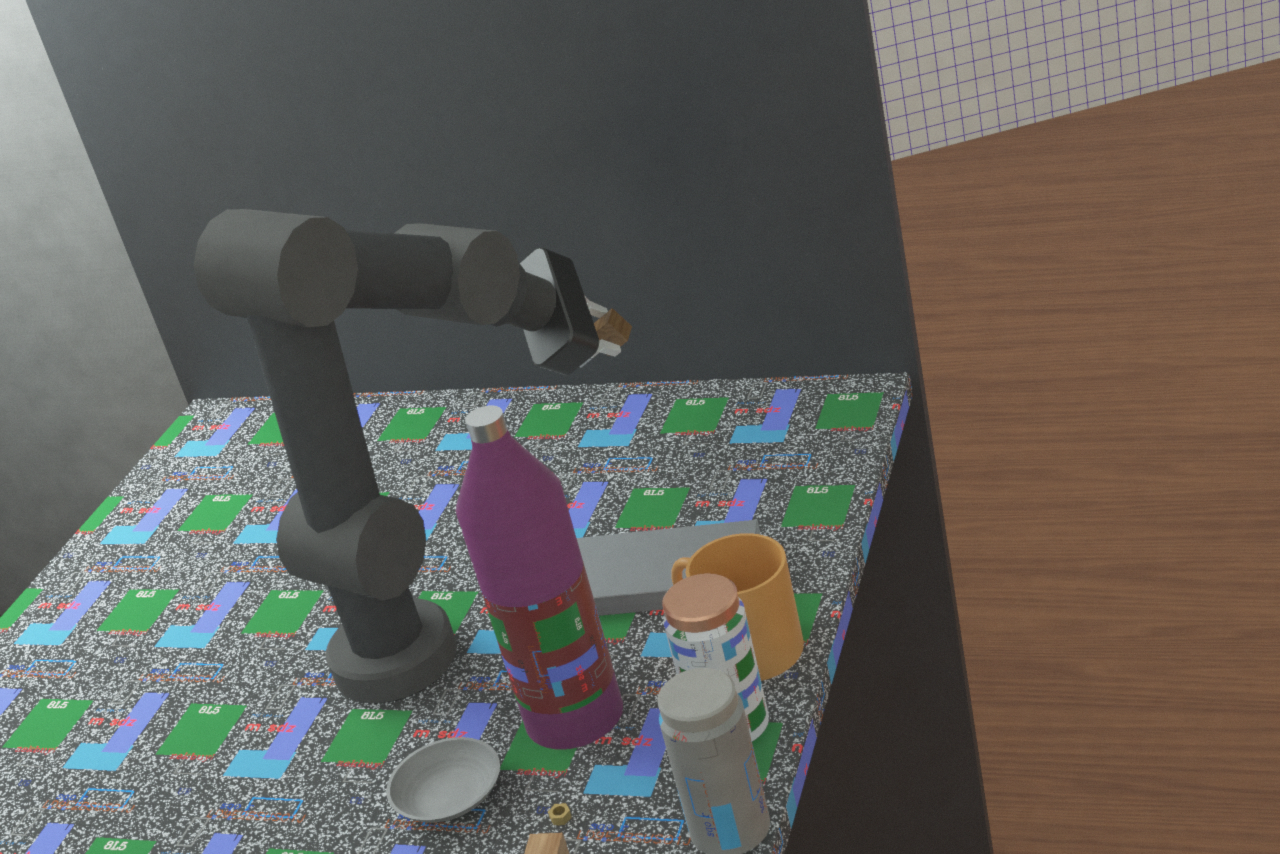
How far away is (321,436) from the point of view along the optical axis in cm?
148.5

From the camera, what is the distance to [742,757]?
4.261 ft

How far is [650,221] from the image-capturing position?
1.878 meters

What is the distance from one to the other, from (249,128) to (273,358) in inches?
23.12

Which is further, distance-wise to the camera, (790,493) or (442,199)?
(442,199)

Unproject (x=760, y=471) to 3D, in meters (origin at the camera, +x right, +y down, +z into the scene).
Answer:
(0.124, 0.046, 1.790)

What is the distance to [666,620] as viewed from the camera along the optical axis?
1.407 m

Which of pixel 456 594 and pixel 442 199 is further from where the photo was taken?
pixel 442 199

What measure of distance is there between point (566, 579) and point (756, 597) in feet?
0.549

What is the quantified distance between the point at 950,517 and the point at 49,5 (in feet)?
5.944

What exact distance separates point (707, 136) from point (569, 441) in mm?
368

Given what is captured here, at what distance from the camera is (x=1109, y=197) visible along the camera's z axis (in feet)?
13.300

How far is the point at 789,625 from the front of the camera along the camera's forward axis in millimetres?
1504

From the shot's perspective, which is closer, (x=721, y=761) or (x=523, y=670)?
(x=721, y=761)

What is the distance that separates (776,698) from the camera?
1.488 m

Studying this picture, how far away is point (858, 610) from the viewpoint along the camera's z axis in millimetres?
2098

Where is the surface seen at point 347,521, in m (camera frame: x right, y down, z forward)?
(-0.255, 0.082, 1.521)
